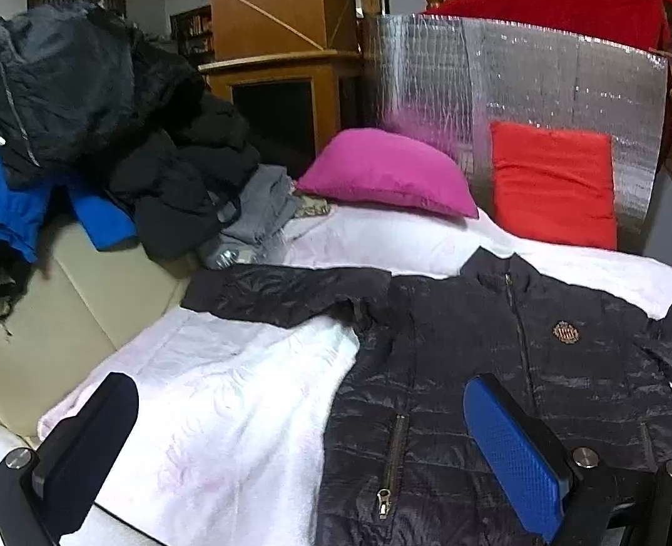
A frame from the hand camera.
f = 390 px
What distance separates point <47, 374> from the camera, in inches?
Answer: approximately 17.5 in
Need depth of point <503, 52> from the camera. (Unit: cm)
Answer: approximately 92.6 cm
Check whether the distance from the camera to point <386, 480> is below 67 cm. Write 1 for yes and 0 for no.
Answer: 1
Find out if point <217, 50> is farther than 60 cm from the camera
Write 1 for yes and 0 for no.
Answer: 1
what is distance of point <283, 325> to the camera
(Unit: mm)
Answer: approximately 611 mm
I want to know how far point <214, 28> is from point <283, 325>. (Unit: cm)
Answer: approximately 94.3 cm
